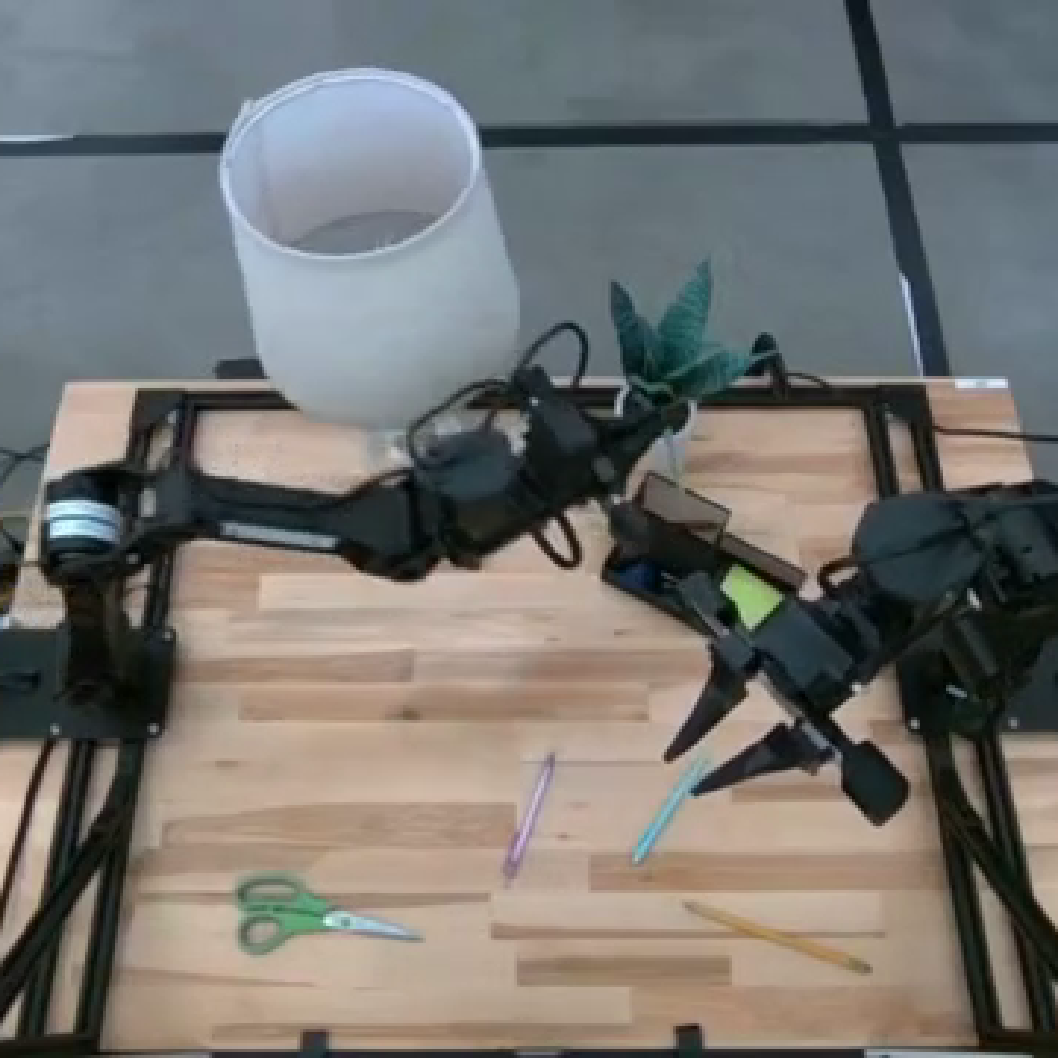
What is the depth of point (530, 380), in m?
0.811
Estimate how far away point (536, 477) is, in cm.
77.8
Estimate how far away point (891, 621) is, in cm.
55.9
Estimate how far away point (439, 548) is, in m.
0.750
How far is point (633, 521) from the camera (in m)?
0.754
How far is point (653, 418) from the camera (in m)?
0.813
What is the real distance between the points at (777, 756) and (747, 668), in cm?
5.9
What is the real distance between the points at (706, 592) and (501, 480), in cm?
19.1
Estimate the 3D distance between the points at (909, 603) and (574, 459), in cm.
29.3
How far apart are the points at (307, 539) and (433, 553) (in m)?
0.101
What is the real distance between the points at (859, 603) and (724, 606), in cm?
8.0
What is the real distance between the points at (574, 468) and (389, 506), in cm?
15.7
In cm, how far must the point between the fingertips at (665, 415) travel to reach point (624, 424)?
4.1
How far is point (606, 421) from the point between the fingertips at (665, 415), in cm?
5.5
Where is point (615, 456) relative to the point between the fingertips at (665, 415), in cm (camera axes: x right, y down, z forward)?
-4.8, 4.0, -4.4
